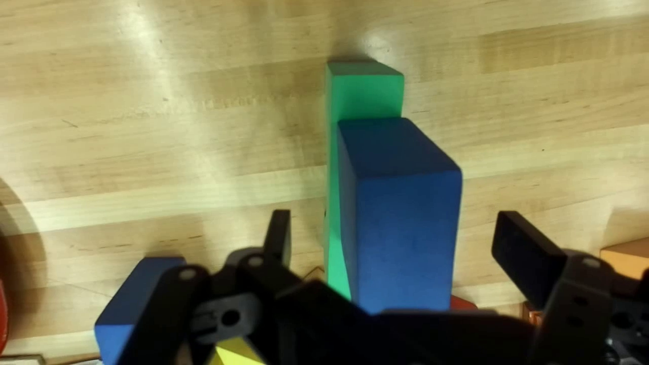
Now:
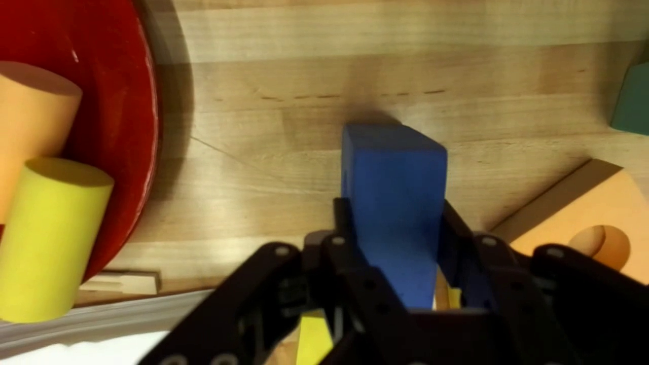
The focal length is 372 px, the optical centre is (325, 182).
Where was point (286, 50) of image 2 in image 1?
[85, 221]
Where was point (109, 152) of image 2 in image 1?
out of view
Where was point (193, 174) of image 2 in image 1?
[46, 297]
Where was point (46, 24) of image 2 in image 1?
out of view
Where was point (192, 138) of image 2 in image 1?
[39, 276]
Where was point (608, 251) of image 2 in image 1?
hidden
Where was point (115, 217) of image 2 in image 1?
out of view
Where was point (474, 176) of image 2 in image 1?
hidden
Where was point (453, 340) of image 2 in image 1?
on the gripper
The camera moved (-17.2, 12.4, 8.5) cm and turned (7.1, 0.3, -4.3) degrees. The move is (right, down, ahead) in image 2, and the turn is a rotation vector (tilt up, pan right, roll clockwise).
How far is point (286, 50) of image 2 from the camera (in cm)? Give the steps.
Match in image 1: (85, 221)
Lens distortion: small
Corrected for the turn = (85, 221) rotated by (-7.1, -0.3, 4.3) degrees = (74, 250)
Shift in x = 74 - 286 = -212 px
Pixels from centre = 74 - 325 = -251 px
Depth = (focal length * move right - pixels from centre * move ahead) / shift = (372 * (-17.2) - (-251) * 8.5) / (-212) = (-6398.4 - (-2133.5)) / (-212) = -4264.9 / (-212) = 20.1 cm
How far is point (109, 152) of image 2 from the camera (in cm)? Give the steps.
Match in image 1: out of view, so can't triangulate
Depth by eye ~ 20.0 cm
